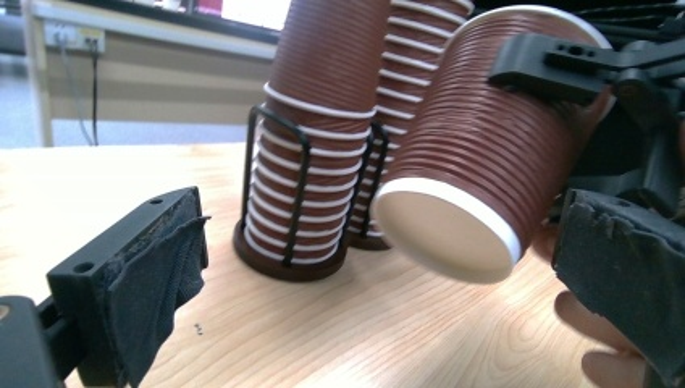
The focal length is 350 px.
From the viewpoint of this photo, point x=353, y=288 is 0.30 m away.
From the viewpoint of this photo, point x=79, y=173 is 0.37 m away.
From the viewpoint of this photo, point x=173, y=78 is 1.50 m away.
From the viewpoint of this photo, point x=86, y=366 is 0.06 m away.
